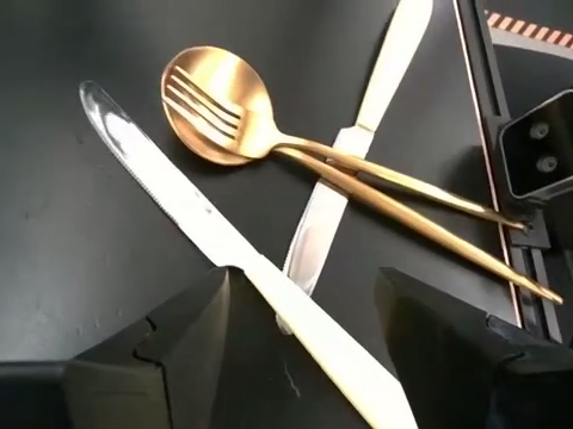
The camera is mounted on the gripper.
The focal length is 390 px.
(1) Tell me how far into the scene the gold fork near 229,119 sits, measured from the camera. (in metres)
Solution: I'd estimate 0.160 metres.
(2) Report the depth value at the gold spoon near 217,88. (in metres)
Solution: That's 0.160 metres.
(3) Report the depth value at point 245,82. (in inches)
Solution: Somewhere near 6.5 inches.
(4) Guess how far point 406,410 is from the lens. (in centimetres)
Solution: That's 14.5 centimetres.
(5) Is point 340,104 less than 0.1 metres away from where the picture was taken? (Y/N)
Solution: N.
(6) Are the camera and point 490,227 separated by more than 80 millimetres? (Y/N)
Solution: Y.
